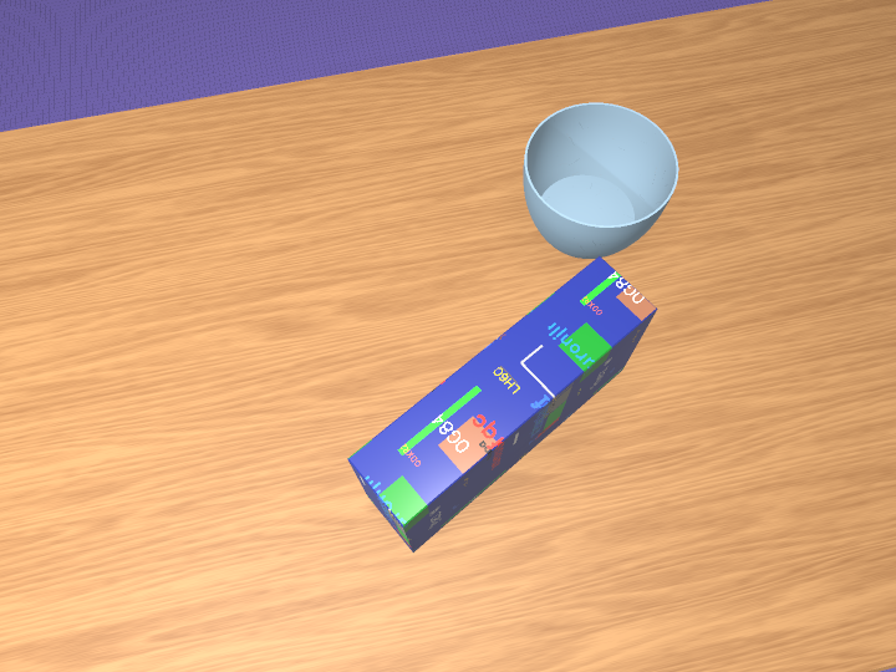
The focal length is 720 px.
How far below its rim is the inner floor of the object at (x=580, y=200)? 0.072 meters.
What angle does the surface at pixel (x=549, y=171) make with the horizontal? 69 deg.
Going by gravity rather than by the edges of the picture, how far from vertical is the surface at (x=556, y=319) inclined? 90 deg.
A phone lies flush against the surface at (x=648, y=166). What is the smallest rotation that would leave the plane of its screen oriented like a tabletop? 79 deg.
